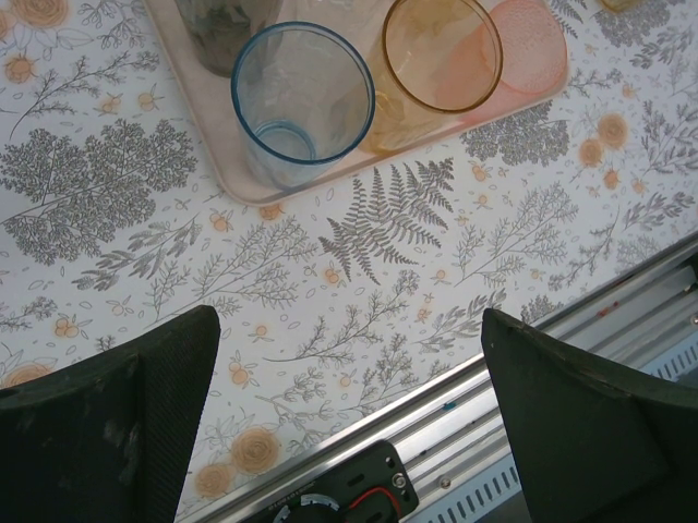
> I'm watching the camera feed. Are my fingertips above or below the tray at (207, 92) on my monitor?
below
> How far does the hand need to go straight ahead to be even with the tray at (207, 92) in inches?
10.4in
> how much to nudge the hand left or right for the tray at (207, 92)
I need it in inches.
4.8in to the left
